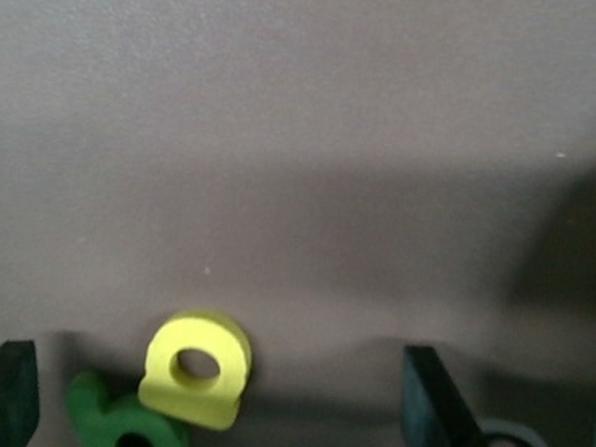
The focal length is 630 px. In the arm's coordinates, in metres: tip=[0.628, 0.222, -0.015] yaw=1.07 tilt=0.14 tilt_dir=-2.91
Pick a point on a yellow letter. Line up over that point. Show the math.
Yellow letter: pixel (195, 368)
Where the gripper would land: (225, 361)
Offset right in the image ~ -0.005 m
Offset up in the image ~ 0.003 m
Image right, in the arm's axes = (cos(yaw), sin(yaw)) = (cos(1.07), sin(1.07)) = (0.480, 0.877)
Image up, in the arm's axes = (-sin(yaw), cos(yaw)) = (-0.877, 0.480)
Move = offset right * image right + offset up * image up = -0.005 * (0.480, 0.877) + 0.003 * (-0.877, 0.480) = (-0.005, -0.003) m
New position = tip + move = (0.628, 0.222) + (-0.005, -0.003) = (0.623, 0.219) m
Length of the move = sqrt((-0.005)**2 + (-0.003)**2) = 0.006 m
Lined up to begin with (within 0.02 m)? 0.006 < 0.02, so yes
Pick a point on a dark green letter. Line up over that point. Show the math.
Dark green letter: pixel (127, 442)
Where the gripper would land: (225, 361)
Offset right in the image ~ -0.022 m
Offset up in the image ~ -0.014 m
Image right, in the arm's axes = (cos(yaw), sin(yaw)) = (cos(1.07), sin(1.07)) = (0.480, 0.877)
Image up, in the arm's axes = (-sin(yaw), cos(yaw)) = (-0.877, 0.480)
Move = offset right * image right + offset up * image up = -0.022 * (0.480, 0.877) + (-0.014) * (-0.877, 0.480) = (0.002, -0.026) m
New position = tip + move = (0.628, 0.222) + (0.002, -0.026) = (0.630, 0.196) m
Length of the move = sqrt(0.002**2 + (-0.026)**2) = 0.026 m
Lined up to begin with (within 0.02 m)? 0.026 >= 0.02, so no
